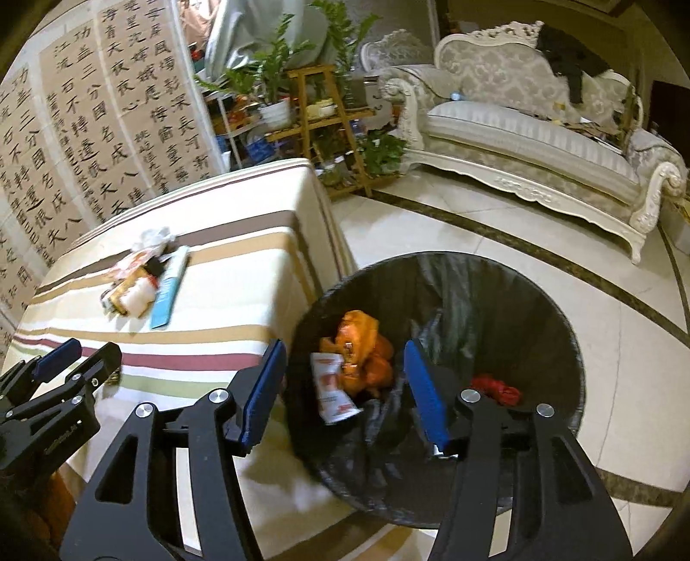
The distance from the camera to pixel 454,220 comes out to 119 centimetres.
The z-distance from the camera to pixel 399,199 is 137 centimetres.
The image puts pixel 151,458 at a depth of 4 centimetres.
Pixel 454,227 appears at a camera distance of 116 centimetres.
